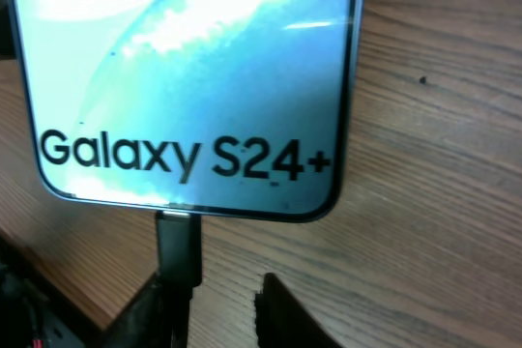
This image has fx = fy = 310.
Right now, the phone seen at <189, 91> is 60 mm from the gripper tips.
